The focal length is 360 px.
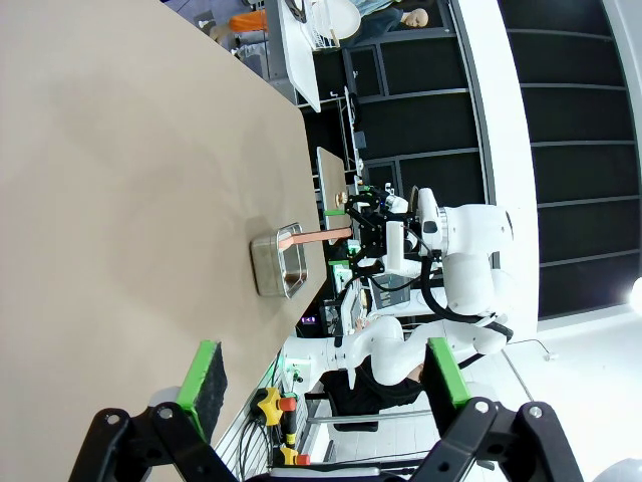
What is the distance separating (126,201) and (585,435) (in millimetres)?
3313

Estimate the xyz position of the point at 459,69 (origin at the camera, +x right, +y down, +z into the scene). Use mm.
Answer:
(1558, -1970, 3519)

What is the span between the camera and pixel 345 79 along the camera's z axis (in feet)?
12.365

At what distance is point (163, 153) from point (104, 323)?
8.34 inches

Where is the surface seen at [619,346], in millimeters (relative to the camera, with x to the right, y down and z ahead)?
(3264, 1087, 2892)

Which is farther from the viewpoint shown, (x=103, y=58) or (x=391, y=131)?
(x=391, y=131)

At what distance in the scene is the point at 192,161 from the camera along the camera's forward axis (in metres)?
0.456

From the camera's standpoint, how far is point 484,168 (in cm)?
364.6

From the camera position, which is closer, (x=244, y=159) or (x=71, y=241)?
(x=71, y=241)

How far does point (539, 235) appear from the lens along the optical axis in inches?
140.48

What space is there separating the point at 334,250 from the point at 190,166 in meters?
1.678

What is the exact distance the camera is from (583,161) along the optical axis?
3322 mm

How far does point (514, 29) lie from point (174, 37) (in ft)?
14.125

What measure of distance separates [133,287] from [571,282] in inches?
178.53

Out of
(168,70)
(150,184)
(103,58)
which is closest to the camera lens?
(103,58)

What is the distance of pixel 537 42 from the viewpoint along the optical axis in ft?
10.446

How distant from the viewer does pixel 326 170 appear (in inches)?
78.33

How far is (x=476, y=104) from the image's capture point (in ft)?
11.555

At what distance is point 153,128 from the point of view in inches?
14.70

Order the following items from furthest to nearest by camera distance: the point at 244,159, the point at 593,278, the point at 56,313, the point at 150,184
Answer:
the point at 593,278
the point at 244,159
the point at 150,184
the point at 56,313

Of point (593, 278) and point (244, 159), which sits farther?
point (593, 278)

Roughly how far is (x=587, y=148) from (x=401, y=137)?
2.242 meters

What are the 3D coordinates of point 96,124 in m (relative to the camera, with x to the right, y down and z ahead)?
(-0.206, -0.114, 0.279)
